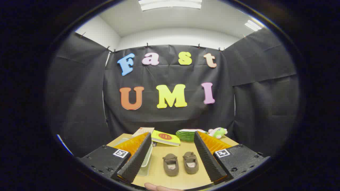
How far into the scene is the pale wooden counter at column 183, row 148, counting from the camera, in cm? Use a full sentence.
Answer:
The camera depth at the pale wooden counter at column 183, row 148 is 59.1 cm.
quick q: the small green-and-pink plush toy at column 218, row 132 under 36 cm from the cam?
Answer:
No
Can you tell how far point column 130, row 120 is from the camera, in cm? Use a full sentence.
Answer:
Looking through the camera, point column 130, row 120 is about 94.3 cm away.
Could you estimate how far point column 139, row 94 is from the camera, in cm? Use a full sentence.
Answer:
The camera is separated from point column 139, row 94 by 100.7 cm.
